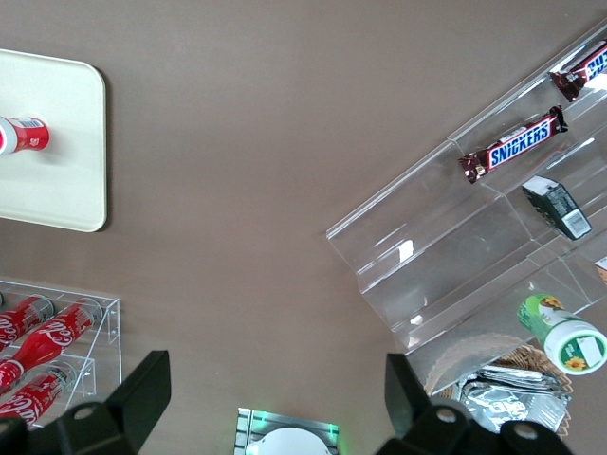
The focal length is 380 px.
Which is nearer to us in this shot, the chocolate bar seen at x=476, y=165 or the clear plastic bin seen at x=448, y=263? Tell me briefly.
The chocolate bar is closer.

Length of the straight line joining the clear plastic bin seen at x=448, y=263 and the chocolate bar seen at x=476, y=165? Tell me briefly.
The distance is about 171 mm.

